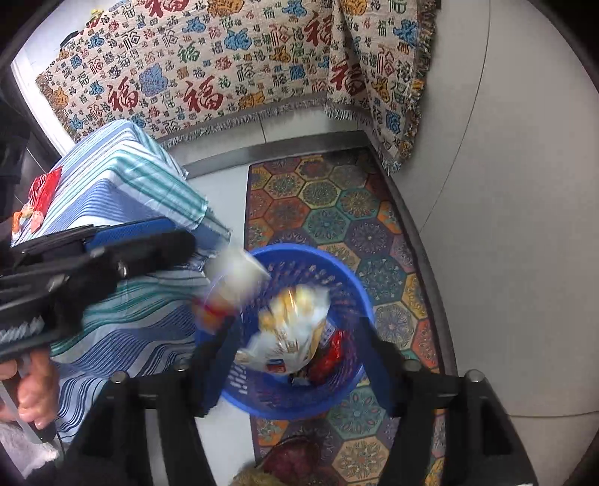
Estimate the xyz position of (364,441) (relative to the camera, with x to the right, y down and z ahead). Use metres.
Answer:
(0.155, 0.408, 0.373)

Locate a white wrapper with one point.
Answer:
[235, 270]

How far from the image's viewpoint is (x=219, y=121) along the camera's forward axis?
0.600 m

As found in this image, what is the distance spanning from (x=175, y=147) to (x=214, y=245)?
19.21 inches

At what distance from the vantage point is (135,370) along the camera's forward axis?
0.227 metres

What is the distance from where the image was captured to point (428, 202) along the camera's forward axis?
41.7 cm

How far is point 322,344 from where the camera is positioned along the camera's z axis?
18.23 inches

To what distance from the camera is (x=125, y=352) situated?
0.222m

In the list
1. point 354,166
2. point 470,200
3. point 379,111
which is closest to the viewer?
point 470,200

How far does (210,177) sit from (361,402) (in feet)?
3.015

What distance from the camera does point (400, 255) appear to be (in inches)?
23.00

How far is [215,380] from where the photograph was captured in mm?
80

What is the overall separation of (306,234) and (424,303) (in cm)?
37.7

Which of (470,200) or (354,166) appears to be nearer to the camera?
(470,200)

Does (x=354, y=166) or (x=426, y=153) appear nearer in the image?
(x=426, y=153)

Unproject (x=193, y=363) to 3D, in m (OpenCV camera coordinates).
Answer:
(-0.039, 0.041, 0.076)

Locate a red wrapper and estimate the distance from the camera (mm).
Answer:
(331, 354), 447 mm

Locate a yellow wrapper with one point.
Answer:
[292,326]

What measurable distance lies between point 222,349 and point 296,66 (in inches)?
27.41

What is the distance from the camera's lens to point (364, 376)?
17.70 inches
